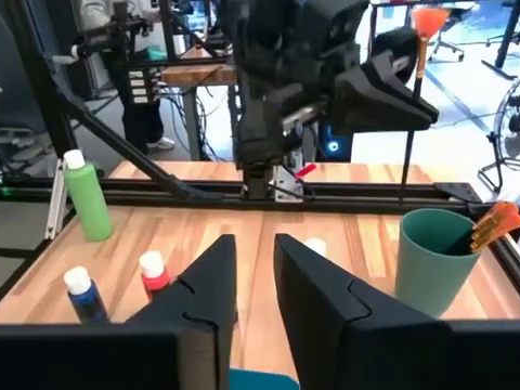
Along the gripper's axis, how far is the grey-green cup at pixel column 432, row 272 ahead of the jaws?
Roughly 236 mm.

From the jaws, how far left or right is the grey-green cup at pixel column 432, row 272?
Probably 217 mm right.

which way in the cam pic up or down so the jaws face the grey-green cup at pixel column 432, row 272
Down.

